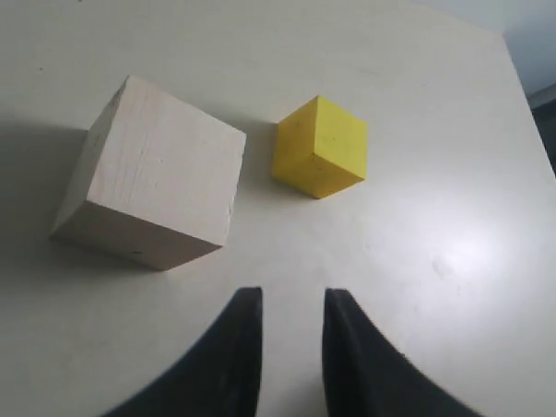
Query: which direction does the smallest bare wood cube at pixel (148, 200) have to move sideways to be centered in the pic?
Result: right
Query: Will a move to the left bring the gripper farther from the yellow cube at pixel (320, 149)? (Y/N)
Result: Y
Query: In this wrist-camera image, is the smallest bare wood cube at pixel (148, 200) farther from the camera than the yellow cube at pixel (320, 149) or closer to it?
Result: closer
